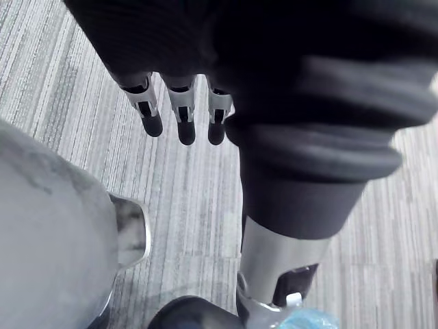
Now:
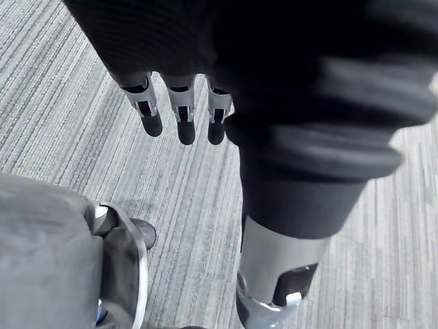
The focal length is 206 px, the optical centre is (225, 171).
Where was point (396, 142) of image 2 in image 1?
hidden
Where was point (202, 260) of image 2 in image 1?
[179, 241]
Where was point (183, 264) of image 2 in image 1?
[161, 248]
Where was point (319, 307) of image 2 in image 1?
hidden
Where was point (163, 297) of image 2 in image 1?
[145, 280]
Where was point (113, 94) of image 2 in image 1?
[60, 87]
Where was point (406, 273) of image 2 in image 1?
[370, 225]
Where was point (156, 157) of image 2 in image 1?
[118, 148]
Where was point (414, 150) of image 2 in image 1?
hidden
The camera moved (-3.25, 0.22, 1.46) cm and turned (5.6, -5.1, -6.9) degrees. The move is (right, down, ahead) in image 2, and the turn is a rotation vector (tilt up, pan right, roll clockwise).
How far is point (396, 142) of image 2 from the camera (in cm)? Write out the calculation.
Same point in image 1: hidden, so can't triangulate
Estimated depth ~ 85.5 cm
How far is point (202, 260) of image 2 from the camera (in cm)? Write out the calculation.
Same point in image 1: (179, 241)
Lens distortion: small
Corrected for the turn = (179, 241) rotated by (-5.6, 5.1, 6.9) degrees = (187, 258)
Shift in x = 187 - 202 = -15 px
Pixels from centre = 187 - 225 = -38 px
Depth = (focal length * move right - pixels from centre * move ahead) / shift = (206 * (-3.25) - (-38) * 1.46) / (-15) = (-669.5 - (-55.48)) / (-15) = -614.02 / (-15) = 40.9 cm
